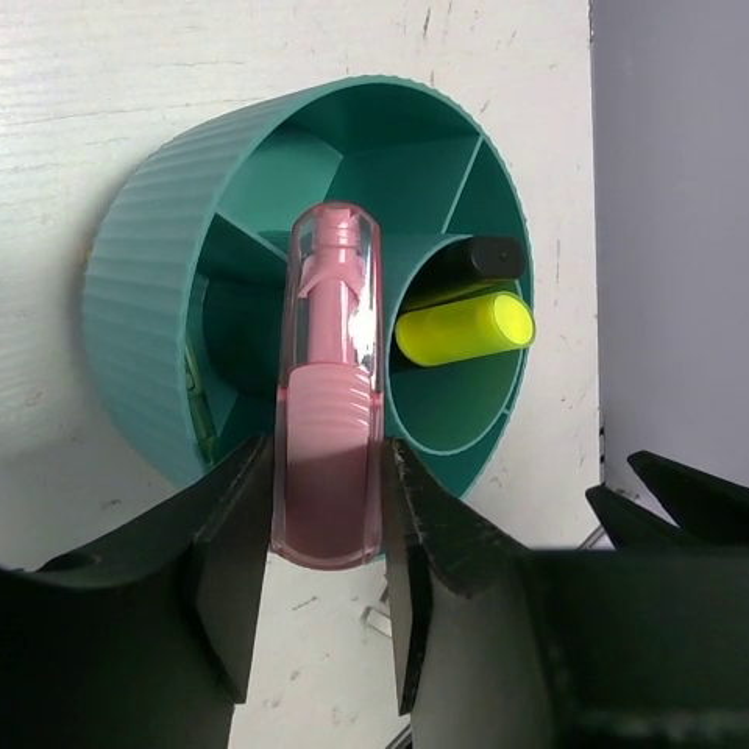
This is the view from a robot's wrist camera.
Q1. How much distance separates the camera from the pink marker?
1: 140 millimetres 2: 46 millimetres 3: 81 millimetres
A1. 1

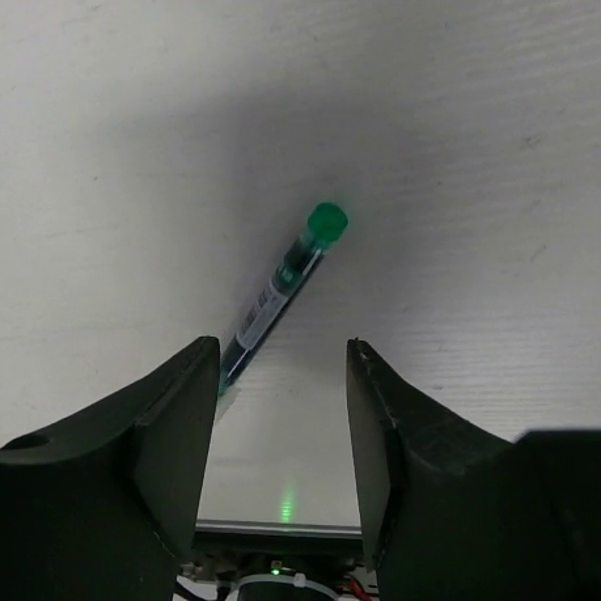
Q2. How much distance separates the camera from the green cap?
1: 246 millimetres 2: 135 millimetres
A2. 2

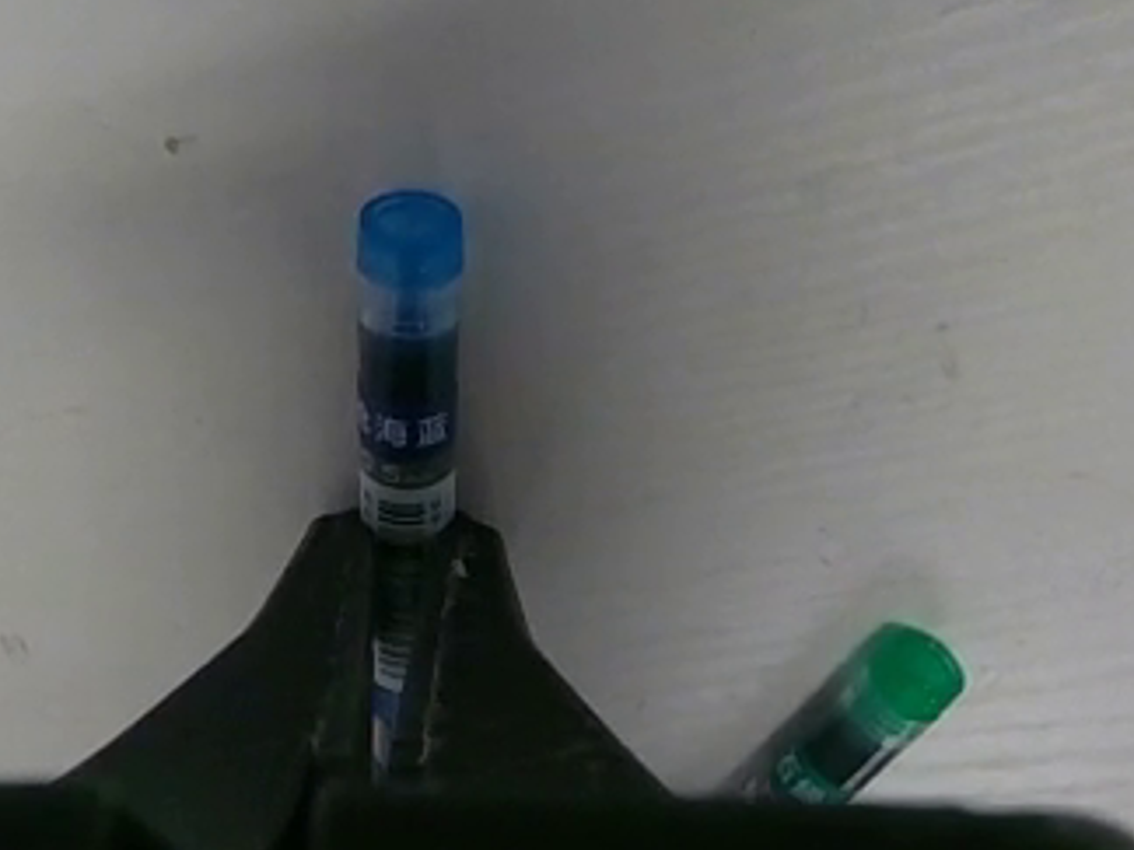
Q3. How much distance separates the camera from the green cap?
1: 67 millimetres 2: 235 millimetres 3: 155 millimetres 4: 102 millimetres
A3. 3

